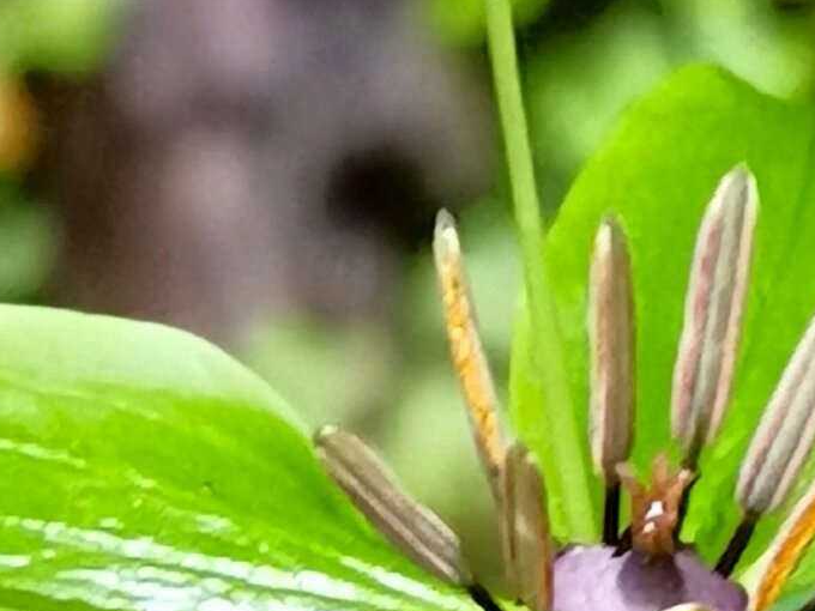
Q: the depth at the brown stamen tip at (713, 315)? In cm, please. No need to be exact.
A: Somewhere near 11 centimeters.
Q: What is the true 3D distance from the spot at (76, 525) to the spot at (807, 246)? In cm, please. No need to be exact.
A: About 3 centimeters.
Q: How far away from the viewer does the stamen at (609, 358) sit? In cm, please. No need to be exact.
A: It's about 11 centimeters away.
Q: What's the z-distance of the spot at (110, 485) from the camera? In cm, please. No need to be exact.
A: 11 centimeters.
Q: The spot at (76, 525) is how far from the camera? In cm, please. No need to be exact.
A: It's 11 centimeters away.
